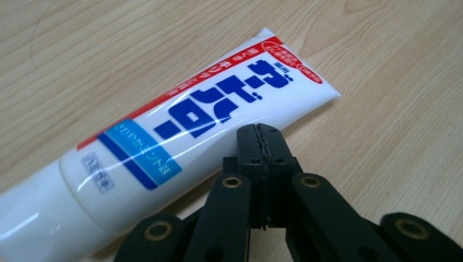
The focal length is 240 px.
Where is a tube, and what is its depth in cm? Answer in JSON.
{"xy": [186, 131], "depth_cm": 10.8}
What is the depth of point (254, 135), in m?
0.091
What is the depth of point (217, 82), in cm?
12.3
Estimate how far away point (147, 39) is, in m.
0.150
